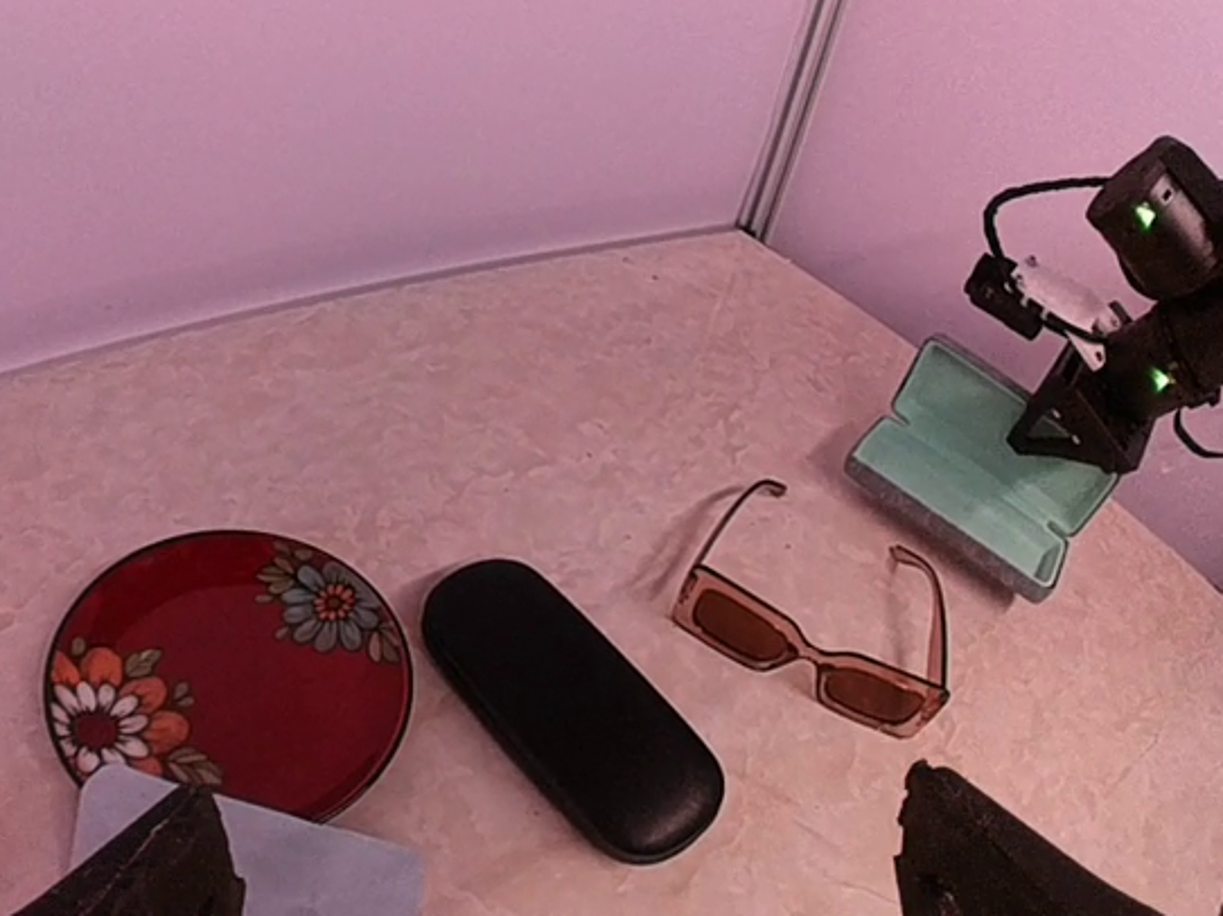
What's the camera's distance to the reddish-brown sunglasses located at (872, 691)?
35.9 cm
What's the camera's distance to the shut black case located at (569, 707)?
31.4 cm
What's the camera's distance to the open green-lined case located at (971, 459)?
49.2 cm
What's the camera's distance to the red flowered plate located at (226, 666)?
31.8 cm
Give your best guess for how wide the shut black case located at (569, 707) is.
6.5 cm
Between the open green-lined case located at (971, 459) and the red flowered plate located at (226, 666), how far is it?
46.7 cm
